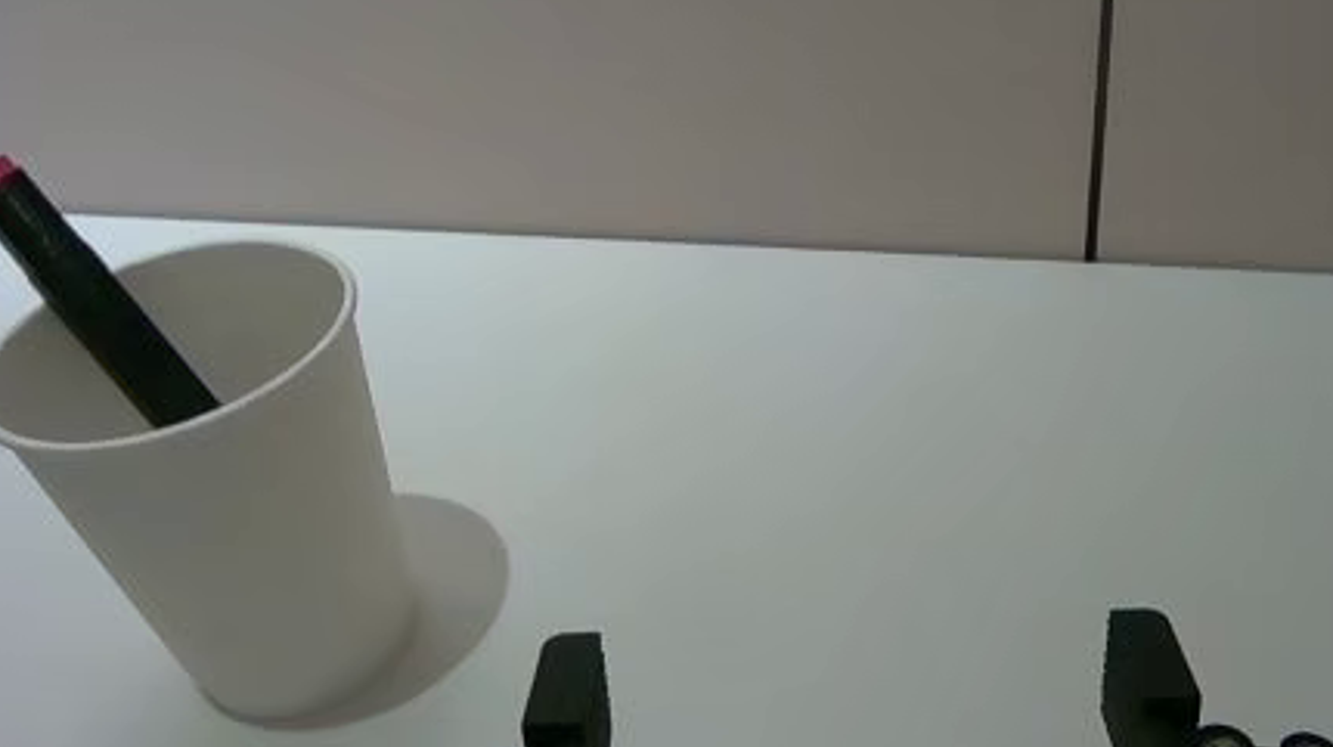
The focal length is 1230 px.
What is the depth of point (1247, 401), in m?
0.429
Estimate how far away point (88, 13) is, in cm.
51.5
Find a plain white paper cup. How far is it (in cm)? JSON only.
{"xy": [246, 531], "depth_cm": 29.2}
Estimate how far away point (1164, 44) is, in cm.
44.5
